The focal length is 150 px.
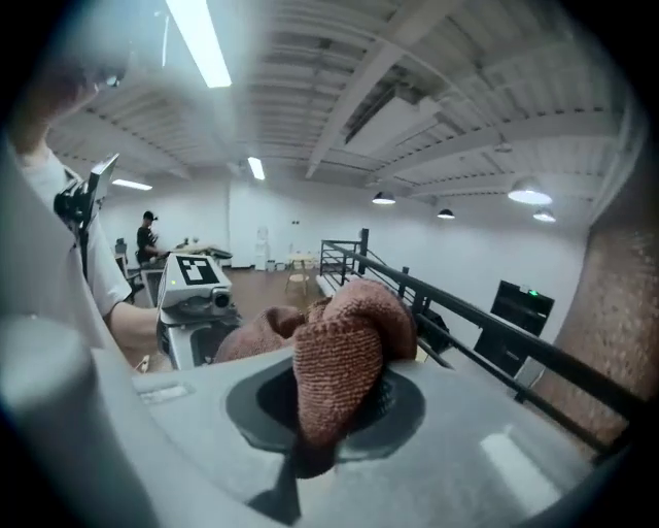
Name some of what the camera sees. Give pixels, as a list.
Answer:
- person (150, 238)

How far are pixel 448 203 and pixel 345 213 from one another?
13.676ft

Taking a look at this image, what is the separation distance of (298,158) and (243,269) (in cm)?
349.8

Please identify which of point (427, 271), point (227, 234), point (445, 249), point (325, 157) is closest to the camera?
point (325, 157)

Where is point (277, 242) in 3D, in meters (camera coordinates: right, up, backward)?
(-1.618, 0.722, -4.511)

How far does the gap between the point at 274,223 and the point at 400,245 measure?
14.681ft

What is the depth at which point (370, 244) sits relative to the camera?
527.9 centimetres

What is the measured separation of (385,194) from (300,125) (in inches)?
90.52

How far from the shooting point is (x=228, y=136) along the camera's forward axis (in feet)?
6.813

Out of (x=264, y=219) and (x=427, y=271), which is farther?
(x=427, y=271)

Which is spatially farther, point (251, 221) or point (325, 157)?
point (251, 221)

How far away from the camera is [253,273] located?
13.632 ft

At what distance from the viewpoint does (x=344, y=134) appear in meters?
2.295

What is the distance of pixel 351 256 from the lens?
2008mm

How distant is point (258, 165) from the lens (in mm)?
2432

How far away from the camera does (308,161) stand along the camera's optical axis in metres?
3.615

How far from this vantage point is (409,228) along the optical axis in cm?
551.5

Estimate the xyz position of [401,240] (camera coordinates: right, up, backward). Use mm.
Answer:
(2628, 986, -5560)
